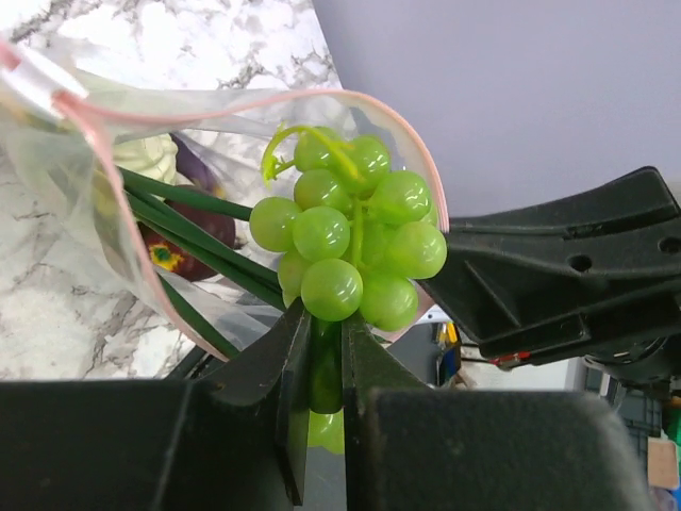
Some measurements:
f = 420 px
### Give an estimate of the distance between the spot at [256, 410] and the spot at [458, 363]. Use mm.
1064 mm

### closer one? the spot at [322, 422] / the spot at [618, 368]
the spot at [322, 422]

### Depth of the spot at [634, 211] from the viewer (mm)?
173 mm

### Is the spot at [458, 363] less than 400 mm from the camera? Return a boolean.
false

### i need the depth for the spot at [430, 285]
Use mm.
191 mm

